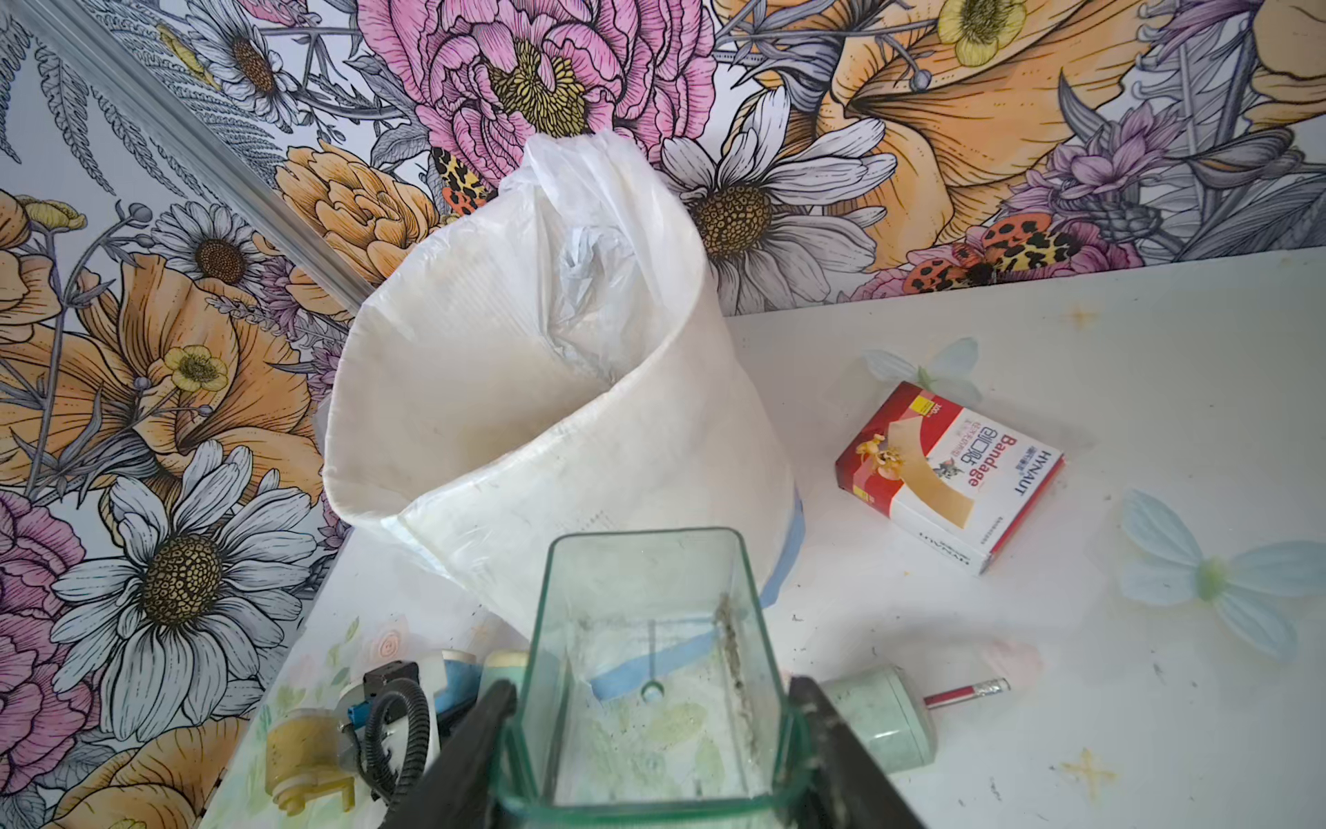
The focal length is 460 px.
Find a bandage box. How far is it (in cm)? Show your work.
Pixel: (941, 468)
Endpoints: (905, 529), (981, 415)
Span in the image = √((981 - 905)² + (529 - 415)²) = 137 px
Physical span ≈ 11.0 cm
Distance = focal length × physical span / span in the image = 460 × 11.0 / 137 = 36.9 cm
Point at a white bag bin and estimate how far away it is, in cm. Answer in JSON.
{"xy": [545, 401], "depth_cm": 45.0}
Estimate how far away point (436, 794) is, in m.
0.063
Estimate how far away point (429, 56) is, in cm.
46.4
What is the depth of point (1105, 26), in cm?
33.6
